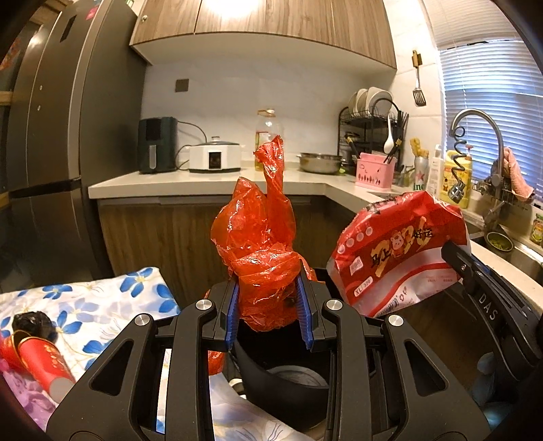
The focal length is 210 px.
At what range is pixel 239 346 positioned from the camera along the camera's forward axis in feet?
0.591

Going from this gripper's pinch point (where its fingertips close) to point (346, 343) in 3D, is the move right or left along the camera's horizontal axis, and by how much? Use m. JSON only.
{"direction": "right", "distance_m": 0.025}

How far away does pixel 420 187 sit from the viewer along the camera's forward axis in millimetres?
799

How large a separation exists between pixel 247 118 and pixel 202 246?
0.828 metres

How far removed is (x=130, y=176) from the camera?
82.8 centimetres

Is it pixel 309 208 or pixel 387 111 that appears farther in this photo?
pixel 387 111

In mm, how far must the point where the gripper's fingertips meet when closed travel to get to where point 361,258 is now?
80

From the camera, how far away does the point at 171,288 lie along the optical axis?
2.690 ft

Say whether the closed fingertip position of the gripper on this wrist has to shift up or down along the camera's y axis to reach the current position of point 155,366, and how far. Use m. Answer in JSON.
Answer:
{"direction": "down", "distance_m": 0.019}

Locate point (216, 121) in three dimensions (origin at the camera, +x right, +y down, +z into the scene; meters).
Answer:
(-0.322, -0.577, 1.138)

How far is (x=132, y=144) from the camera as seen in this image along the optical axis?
0.979 metres

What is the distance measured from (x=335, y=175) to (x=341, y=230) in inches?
18.81

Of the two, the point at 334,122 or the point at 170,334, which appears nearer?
the point at 170,334

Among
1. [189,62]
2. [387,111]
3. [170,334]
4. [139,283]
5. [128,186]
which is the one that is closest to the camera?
[170,334]

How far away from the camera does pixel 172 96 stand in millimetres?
1042

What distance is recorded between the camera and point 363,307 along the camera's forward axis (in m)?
0.158

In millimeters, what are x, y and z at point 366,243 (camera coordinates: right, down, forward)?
(80, 22, 156)

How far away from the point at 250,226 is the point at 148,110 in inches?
54.33

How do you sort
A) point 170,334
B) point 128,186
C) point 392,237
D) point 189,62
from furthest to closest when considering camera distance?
point 189,62, point 128,186, point 392,237, point 170,334

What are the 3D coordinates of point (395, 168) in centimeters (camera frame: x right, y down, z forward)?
(68.8, -25.9, 96.1)

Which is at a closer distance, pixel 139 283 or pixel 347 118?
pixel 139 283

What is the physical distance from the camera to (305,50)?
0.879 metres

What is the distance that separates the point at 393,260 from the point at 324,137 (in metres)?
1.283

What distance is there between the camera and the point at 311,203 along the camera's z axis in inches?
31.54

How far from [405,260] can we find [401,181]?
99.4cm

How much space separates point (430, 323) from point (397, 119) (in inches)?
41.77

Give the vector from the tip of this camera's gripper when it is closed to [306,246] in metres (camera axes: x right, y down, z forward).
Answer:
(0.158, 0.091, 0.722)
